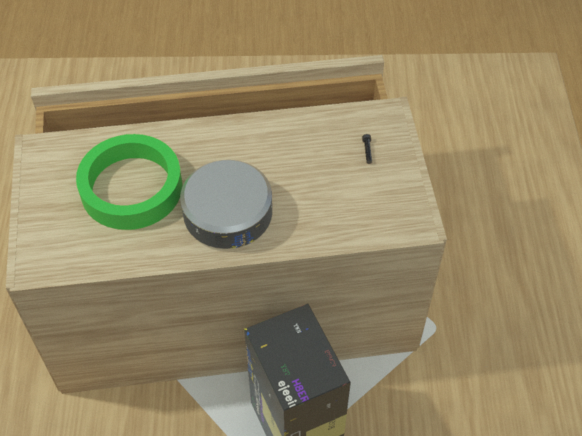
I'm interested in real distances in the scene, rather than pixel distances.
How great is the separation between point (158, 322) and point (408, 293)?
252 millimetres

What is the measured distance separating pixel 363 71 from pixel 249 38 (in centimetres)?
171.8

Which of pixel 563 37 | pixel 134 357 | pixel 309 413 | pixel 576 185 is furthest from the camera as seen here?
pixel 563 37

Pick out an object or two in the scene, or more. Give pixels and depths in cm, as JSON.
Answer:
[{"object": "box", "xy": [296, 376], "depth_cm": 80.6}, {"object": "bolt", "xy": [367, 147], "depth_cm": 88.8}]

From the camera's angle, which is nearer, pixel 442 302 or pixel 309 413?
pixel 309 413

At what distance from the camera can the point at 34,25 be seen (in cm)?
268.7

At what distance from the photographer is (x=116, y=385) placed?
98.3cm

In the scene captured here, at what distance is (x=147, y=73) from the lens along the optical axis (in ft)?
4.154

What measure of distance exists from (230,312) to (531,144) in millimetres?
525

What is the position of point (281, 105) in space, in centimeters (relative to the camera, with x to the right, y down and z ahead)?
(-1.1, -12.8, 100.4)

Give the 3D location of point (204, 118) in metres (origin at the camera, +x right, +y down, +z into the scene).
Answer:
(-0.089, -0.103, 0.921)

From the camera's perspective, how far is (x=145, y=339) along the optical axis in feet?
2.977

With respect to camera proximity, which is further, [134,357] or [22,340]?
[22,340]

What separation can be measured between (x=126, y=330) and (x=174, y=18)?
1.963m

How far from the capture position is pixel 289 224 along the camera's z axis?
84.4 cm

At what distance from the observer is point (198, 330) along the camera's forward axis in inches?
35.70

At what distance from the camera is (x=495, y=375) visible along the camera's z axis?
3.264ft

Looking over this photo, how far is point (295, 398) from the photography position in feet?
2.604
